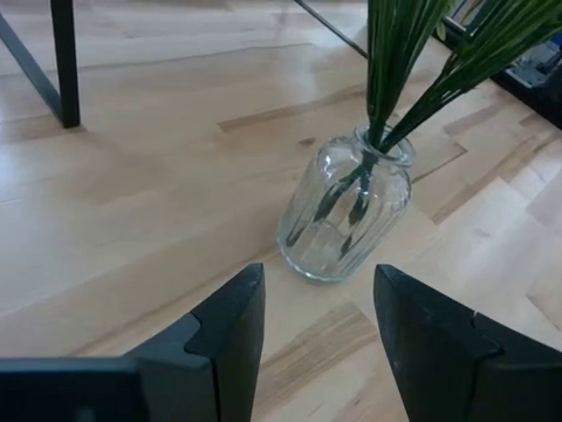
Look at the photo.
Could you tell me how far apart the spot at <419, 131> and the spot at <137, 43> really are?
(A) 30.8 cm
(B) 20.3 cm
(A) 30.8 cm
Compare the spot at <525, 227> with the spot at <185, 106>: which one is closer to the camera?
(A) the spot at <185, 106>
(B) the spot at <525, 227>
(A) the spot at <185, 106>
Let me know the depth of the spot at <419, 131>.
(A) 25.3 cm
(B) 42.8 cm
(B) 42.8 cm
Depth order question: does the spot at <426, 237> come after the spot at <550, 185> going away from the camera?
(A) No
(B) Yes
(A) No
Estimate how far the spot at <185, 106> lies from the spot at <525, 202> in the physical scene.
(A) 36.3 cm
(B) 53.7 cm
(A) 36.3 cm
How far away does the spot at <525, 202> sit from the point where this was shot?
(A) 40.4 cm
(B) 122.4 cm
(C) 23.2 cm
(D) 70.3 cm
(A) 40.4 cm
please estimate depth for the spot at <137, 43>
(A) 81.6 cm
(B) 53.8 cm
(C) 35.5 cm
(C) 35.5 cm
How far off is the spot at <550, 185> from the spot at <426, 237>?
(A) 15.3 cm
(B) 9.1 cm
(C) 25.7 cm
(C) 25.7 cm
